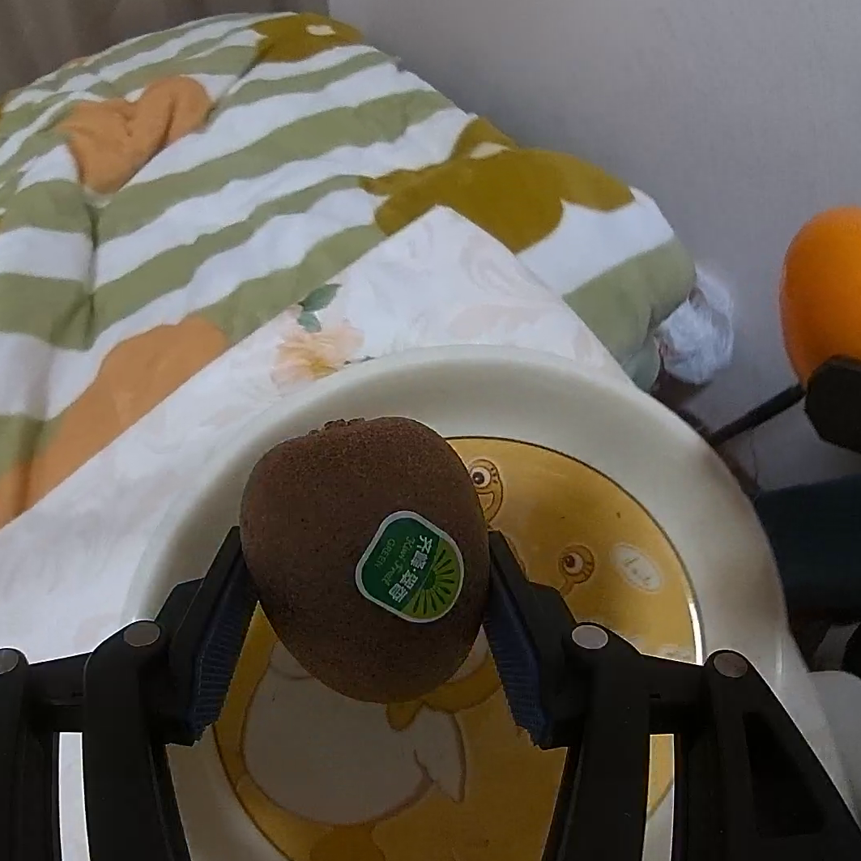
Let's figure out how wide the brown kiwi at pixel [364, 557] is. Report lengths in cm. I'd put it at 4.6 cm.
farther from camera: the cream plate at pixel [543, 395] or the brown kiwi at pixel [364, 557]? The cream plate is the farther one.
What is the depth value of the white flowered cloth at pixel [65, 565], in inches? Roughly 5.7 in.
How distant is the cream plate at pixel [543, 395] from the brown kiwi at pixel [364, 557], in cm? Approximately 9.0 cm.
